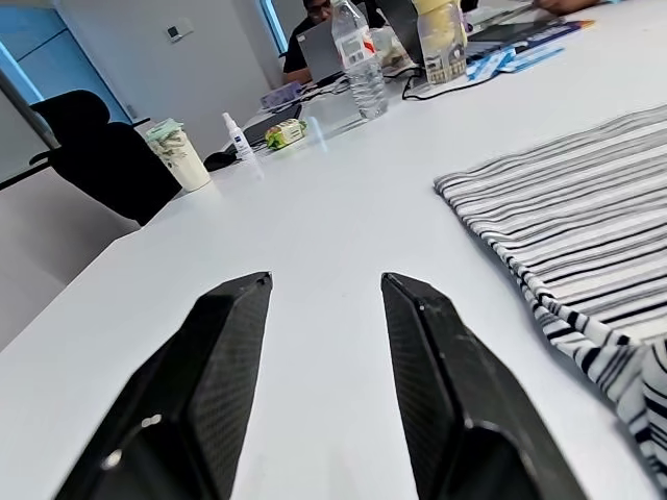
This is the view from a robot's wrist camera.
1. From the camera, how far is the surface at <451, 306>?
About 0.071 metres.
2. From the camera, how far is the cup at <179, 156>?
About 0.754 metres.
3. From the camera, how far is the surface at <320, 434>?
About 0.180 metres.
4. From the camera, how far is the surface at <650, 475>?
About 0.115 metres.
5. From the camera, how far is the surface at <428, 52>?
About 0.658 metres.
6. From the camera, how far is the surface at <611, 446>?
About 0.127 metres.
